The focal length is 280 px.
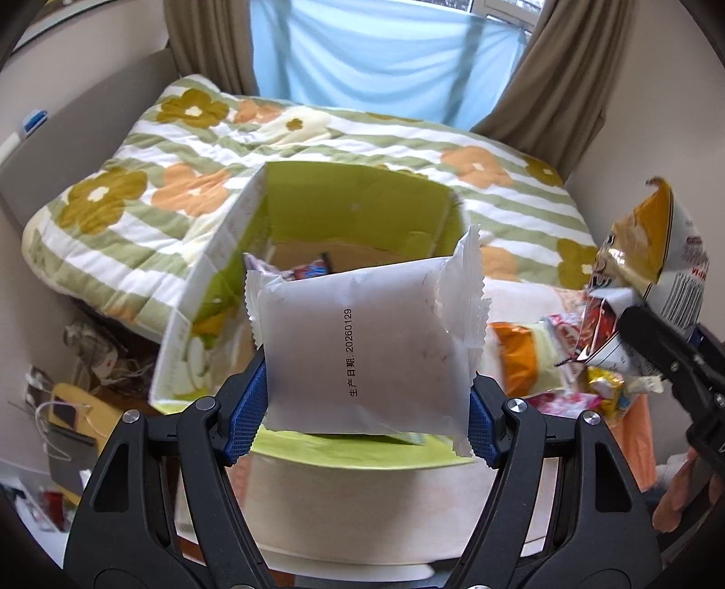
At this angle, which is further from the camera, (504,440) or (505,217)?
(505,217)

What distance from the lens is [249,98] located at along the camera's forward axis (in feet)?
3.46

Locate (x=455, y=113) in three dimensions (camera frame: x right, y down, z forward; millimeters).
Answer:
(497, -876, 1233)

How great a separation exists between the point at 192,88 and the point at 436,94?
3.825ft

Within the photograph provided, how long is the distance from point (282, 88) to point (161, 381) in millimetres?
1502

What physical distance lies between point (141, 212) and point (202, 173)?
25.2 centimetres

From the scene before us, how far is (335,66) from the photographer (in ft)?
3.56

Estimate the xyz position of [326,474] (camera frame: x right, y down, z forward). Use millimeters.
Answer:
(-40, 218, 252)

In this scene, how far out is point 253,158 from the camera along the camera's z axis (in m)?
0.84

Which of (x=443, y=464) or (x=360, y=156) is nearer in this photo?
(x=443, y=464)

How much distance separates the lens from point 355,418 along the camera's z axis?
0.324 ft

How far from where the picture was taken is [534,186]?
3.240 feet

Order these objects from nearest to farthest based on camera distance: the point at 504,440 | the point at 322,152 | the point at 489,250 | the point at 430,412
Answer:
the point at 504,440 < the point at 430,412 < the point at 489,250 < the point at 322,152

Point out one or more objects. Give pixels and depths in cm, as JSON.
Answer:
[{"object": "white snack packet", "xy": [367, 344], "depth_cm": 9.7}, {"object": "flowered quilt", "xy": [135, 190], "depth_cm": 60.9}, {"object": "open cardboard box", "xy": [357, 199], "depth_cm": 38.8}, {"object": "pale table", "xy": [362, 489], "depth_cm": 24.5}]

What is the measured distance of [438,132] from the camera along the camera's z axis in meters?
1.04

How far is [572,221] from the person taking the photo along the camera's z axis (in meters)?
0.90

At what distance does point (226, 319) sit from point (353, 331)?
0.27 metres

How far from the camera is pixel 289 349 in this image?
4.03 inches
